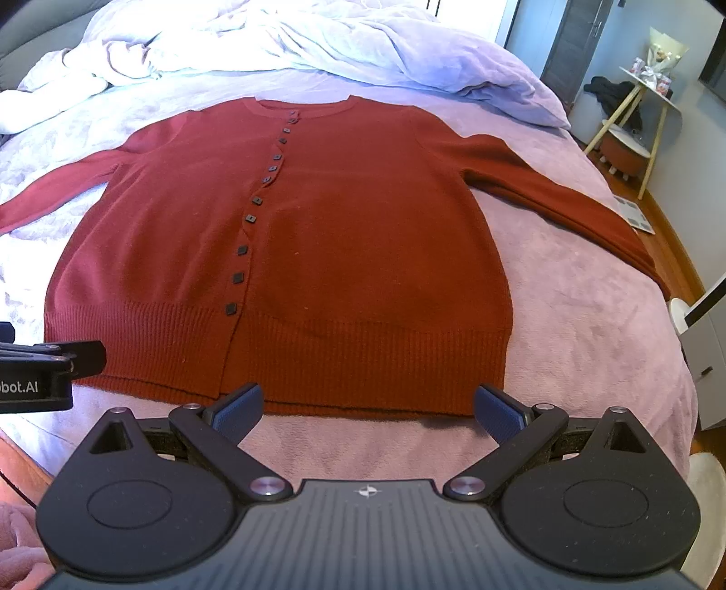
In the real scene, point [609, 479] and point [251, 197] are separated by 35.0 cm, point to point.
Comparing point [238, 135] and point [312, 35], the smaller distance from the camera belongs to point [238, 135].
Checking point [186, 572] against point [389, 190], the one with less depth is point [186, 572].
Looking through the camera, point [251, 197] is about 31.8 cm away.
